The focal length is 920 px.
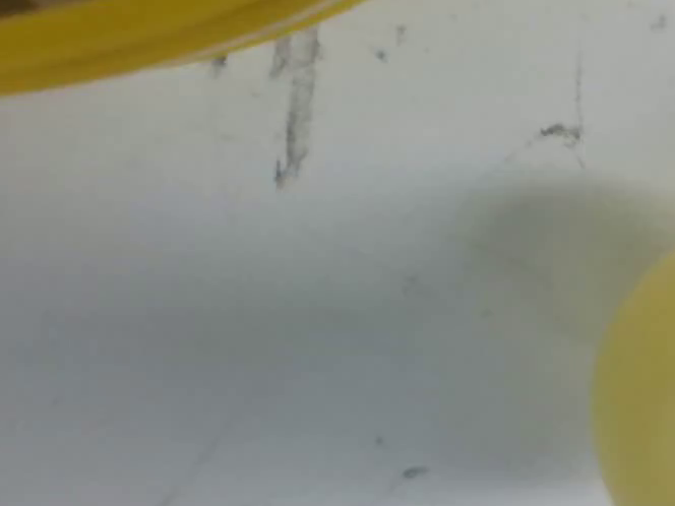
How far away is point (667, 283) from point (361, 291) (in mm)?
54

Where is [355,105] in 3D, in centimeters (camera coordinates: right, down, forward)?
(0.3, -2.5, 15.8)

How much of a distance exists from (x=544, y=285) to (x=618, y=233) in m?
0.016

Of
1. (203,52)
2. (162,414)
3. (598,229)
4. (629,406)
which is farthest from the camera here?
(162,414)

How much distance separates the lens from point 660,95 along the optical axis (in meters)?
0.150

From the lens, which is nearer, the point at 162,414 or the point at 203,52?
the point at 203,52

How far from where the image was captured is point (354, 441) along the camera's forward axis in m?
0.176

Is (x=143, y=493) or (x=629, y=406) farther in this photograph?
(x=143, y=493)

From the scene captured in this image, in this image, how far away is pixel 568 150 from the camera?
0.509ft

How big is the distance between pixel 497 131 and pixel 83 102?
7.0 centimetres

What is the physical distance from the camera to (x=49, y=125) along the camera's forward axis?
0.166 meters

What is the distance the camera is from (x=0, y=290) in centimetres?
17.6

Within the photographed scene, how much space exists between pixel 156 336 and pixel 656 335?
0.090 meters

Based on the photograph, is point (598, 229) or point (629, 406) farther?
point (598, 229)

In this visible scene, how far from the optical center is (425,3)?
0.152 m

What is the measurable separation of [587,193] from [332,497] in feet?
0.250

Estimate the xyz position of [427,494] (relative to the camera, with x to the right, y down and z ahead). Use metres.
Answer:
(0.017, 0.047, 0.178)

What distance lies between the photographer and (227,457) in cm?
18.0

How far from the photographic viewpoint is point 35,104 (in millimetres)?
165

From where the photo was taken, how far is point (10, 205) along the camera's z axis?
171mm

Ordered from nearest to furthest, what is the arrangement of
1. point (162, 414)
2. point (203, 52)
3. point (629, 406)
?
point (203, 52) → point (629, 406) → point (162, 414)

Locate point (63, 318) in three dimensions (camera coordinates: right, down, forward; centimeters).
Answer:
(-4.9, 1.2, 17.6)
